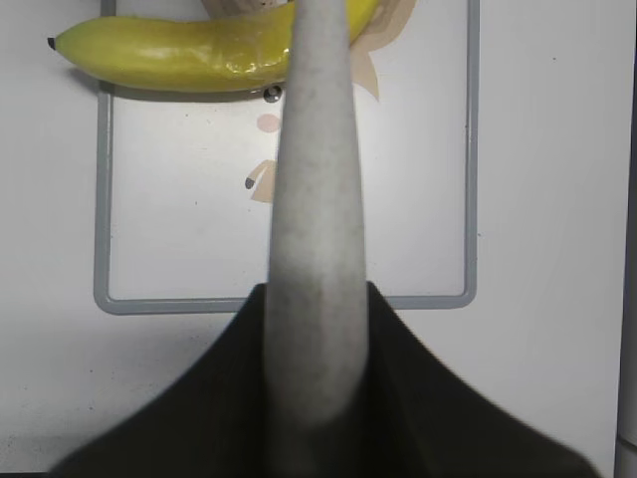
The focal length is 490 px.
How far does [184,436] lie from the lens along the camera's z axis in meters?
0.06

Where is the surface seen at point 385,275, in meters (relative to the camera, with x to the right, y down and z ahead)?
(0.039, 0.033, 0.294)

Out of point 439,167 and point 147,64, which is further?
point 439,167

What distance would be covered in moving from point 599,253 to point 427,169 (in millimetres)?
125

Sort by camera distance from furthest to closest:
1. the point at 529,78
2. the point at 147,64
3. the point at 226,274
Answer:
the point at 529,78 → the point at 226,274 → the point at 147,64

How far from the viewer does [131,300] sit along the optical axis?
0.27m

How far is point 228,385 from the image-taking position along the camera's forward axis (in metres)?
0.08

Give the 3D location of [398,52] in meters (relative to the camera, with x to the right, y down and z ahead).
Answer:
(0.047, -0.102, 0.298)

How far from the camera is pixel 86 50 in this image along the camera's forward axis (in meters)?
0.24

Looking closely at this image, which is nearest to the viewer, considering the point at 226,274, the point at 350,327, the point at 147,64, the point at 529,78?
the point at 350,327

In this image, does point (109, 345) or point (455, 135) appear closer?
point (109, 345)

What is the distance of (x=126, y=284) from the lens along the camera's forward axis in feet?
0.89

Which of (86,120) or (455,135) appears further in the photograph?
(455,135)

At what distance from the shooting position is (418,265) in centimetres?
29.7

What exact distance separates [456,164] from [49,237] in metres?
0.24

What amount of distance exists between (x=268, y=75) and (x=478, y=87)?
0.437 ft

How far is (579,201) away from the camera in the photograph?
0.31 m

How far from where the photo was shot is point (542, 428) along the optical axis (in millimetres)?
307

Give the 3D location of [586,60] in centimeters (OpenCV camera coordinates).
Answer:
(17.0, -10.3, 31.5)

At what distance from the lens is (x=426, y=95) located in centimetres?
30.0

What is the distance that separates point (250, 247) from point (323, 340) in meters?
0.20

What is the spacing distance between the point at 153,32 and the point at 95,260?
0.12 meters

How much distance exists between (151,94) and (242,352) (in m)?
0.23
